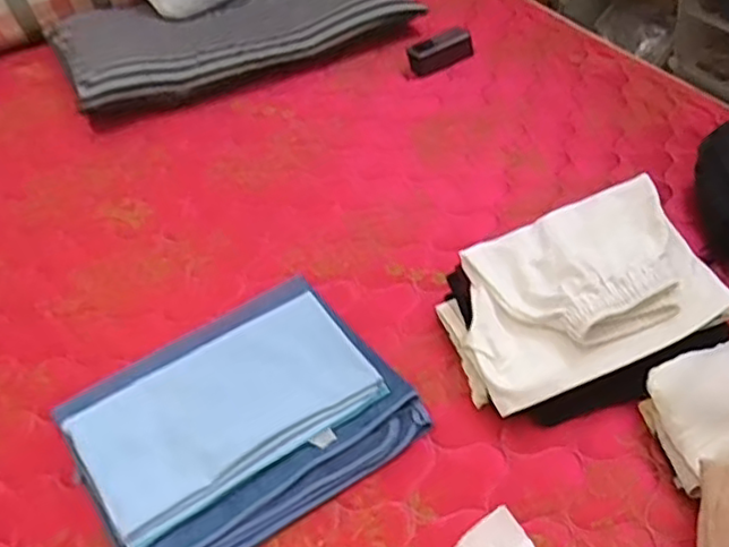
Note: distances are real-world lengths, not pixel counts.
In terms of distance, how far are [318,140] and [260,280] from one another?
15.30 inches

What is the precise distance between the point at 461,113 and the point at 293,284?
58.0cm

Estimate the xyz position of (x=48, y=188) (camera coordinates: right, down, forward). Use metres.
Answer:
(-0.518, -0.136, 1.443)

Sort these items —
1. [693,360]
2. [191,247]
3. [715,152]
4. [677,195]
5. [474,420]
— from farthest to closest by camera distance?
[191,247] → [677,195] → [715,152] → [474,420] → [693,360]

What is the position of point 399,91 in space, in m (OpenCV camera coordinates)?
(0.082, -0.362, 1.522)

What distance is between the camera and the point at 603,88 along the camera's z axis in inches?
54.59

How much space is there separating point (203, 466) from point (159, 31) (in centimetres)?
107.3

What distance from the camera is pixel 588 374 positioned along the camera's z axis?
80.2 centimetres

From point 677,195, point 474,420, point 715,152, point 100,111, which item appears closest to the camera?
point 474,420

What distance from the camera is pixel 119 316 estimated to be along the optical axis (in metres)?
1.16

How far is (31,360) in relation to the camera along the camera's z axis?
1.13 metres

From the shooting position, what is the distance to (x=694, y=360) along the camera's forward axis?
751 mm

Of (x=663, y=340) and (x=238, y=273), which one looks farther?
(x=238, y=273)

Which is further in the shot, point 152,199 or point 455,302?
point 152,199

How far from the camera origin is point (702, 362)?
2.451 ft

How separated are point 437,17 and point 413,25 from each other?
107 millimetres

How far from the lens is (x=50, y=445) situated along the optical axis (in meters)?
1.01

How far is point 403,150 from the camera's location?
4.498 ft

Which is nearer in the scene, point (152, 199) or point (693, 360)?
point (693, 360)

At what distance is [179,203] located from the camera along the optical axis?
4.422ft

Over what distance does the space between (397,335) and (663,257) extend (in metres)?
0.37

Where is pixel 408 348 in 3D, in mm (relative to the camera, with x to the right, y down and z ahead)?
(62, 101, 976)

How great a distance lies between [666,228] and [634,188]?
68mm
